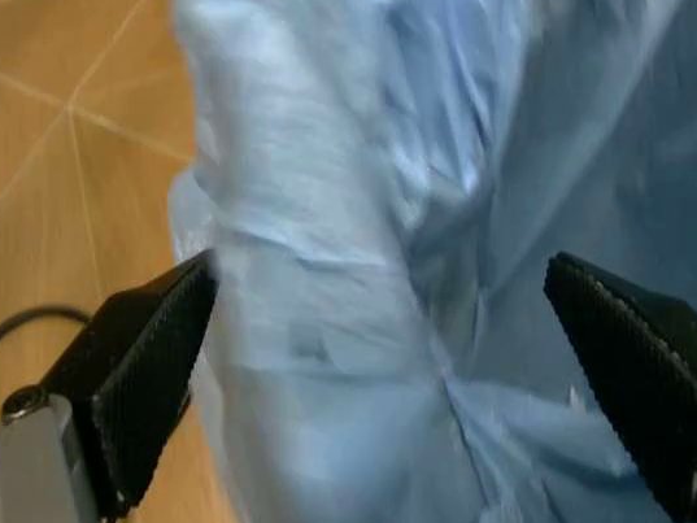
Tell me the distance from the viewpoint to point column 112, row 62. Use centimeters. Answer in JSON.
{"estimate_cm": 40.7}
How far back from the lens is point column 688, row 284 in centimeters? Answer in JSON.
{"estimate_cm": 18.6}
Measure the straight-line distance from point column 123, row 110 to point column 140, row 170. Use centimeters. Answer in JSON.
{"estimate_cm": 5.7}
